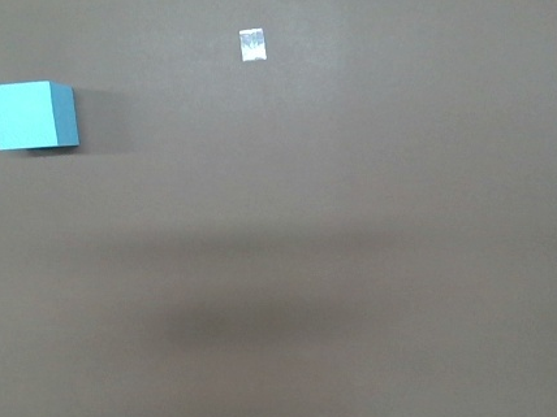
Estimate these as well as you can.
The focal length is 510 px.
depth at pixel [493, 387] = 0.595 metres.
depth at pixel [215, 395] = 0.582 metres.
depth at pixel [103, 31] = 0.512 metres.
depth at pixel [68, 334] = 0.562 metres.
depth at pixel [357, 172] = 0.546 metres.
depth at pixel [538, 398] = 0.600 metres.
